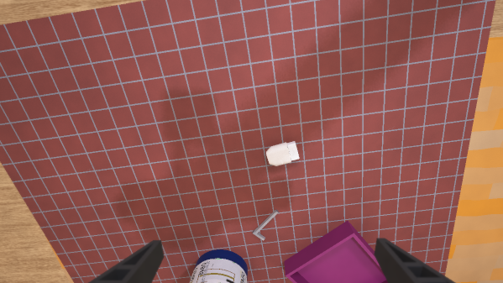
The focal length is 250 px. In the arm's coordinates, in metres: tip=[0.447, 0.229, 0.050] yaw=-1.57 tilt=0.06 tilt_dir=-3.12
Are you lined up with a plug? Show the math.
Plug: at (282, 154)
Going straight down, the gripper lands at: (268, 145)
Offset right in the picture ≈ 0.014 m
Offset up in the picture ≈ -0.005 m
Picture right, in the arm's axes = (cos(yaw), sin(yaw)) = (cos(-1.57), sin(-1.57)) = (0.001, -1.000)
Picture up, in the arm's axes = (-sin(yaw), cos(yaw)) = (1.000, 0.001)
Move = offset right × picture right + offset up × picture up = 0.014 × (0.001, -1.000) + (-0.005) × (1.000, 0.001) = (-0.005, -0.014) m
Target = tip + move = (0.447, 0.229) + (-0.005, -0.014) = (0.442, 0.215) m
Distance to move = √((-0.005)² + (-0.014)²) = 0.015 m
Lined up (within 0.02 m)? 0.015 < 0.02, so yes
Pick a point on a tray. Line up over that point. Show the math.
Tray: at (339, 274)
Going straight down, the gripper lands at: (268, 145)
Offset right in the picture ≈ 0.089 m
Offset up in the picture ≈ -0.168 m
Picture right, in the arm's axes = (cos(yaw), sin(yaw)) = (cos(-1.57), sin(-1.57)) = (0.001, -1.000)
Picture up, in the arm's axes = (-sin(yaw), cos(yaw)) = (1.000, 0.001)
Move = offset right × picture right + offset up × picture up = 0.089 × (0.001, -1.000) + (-0.168) × (1.000, 0.001) = (-0.168, -0.089) m
Target = tip + move = (0.447, 0.229) + (-0.168, -0.089) = (0.279, 0.140) m
Distance to move = √((-0.168)² + (-0.089)²) = 0.190 m
Lined up already (within 0.02 m)? 0.190 ≥ 0.02, so no
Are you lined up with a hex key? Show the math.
Hex key: at (264, 224)
Going straight down, the gripper lands at: (268, 145)
Offset right in the picture ≈ -0.005 m
Offset up in the picture ≈ -0.092 m
Picture right, in the arm's axes = (cos(yaw), sin(yaw)) = (cos(-1.57), sin(-1.57)) = (0.001, -1.000)
Picture up, in the arm's axes = (-sin(yaw), cos(yaw)) = (1.000, 0.001)
Move = offset right × picture right + offset up × picture up = -0.005 × (0.001, -1.000) + (-0.092) × (1.000, 0.001) = (-0.092, 0.005) m
Target = tip + move = (0.447, 0.229) + (-0.092, 0.005) = (0.355, 0.234) m
Distance to move = √((-0.092)² + 0.005²) = 0.092 m
Lined up (within 0.02 m)? 0.092 ≥ 0.02, so no
